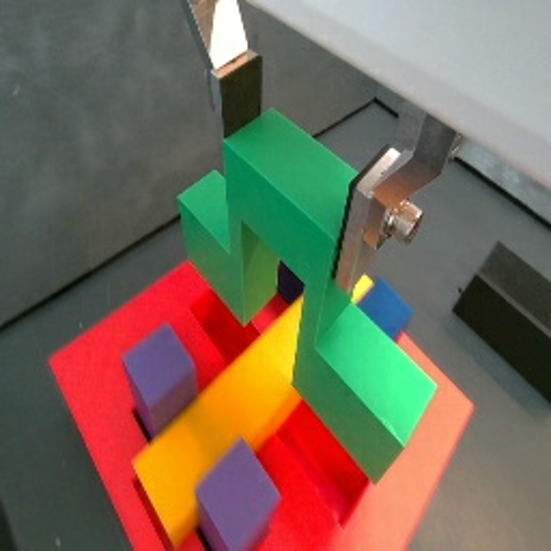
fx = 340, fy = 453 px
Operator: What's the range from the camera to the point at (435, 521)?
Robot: about 26.8 cm
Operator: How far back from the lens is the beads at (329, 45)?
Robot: I can't tell, because I don't see any beads.
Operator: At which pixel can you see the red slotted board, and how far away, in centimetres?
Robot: (97, 366), 24.2 cm
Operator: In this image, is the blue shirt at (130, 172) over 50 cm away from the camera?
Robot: I'd need a view that shows the blue shirt, and this one doesn't.
